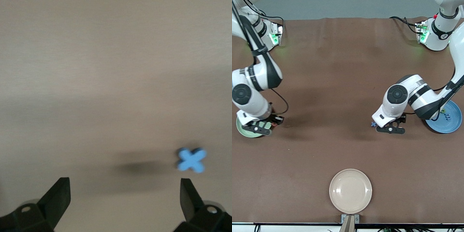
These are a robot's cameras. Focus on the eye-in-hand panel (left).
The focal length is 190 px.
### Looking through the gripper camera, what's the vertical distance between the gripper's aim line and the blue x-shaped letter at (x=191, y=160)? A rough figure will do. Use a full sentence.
For the arm to point straight at the blue x-shaped letter at (x=191, y=160), its up/down shift in the gripper's own frame is 2 cm up.

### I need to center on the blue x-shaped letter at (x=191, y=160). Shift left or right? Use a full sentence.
To line up with the blue x-shaped letter at (x=191, y=160), the gripper must shift right.

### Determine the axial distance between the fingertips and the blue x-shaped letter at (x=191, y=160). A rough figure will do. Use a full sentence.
Ignoring sideways offset, the blue x-shaped letter at (x=191, y=160) is ahead of the fingertips along the approach axis by 2 cm.

